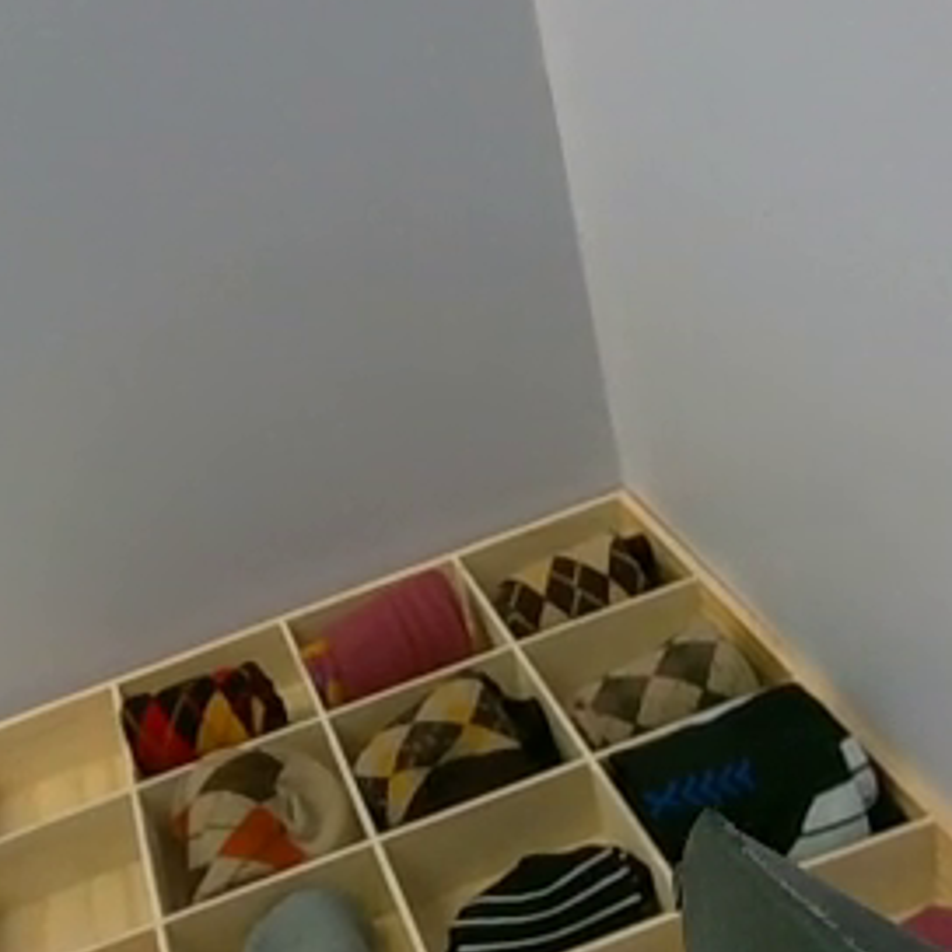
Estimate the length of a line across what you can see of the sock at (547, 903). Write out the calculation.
True size: about 9.0 cm
Edges: (450, 939), (644, 868)
Size in pixels = sqrt((644 - 450)^2 + (939 - 868)^2) = 207 px
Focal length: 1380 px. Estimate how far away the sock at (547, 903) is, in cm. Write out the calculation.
Distance = focal length * true size / size in pixels = 1380 * 9.0 / 207 = 60.0 cm
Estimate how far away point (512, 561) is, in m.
0.838
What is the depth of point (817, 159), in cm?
48.8
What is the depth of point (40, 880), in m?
0.740
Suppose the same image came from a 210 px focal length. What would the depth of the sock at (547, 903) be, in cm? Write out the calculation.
Distance = focal length * true size / size in pixels = 210 * 9.0 / 207 = 9.1 cm
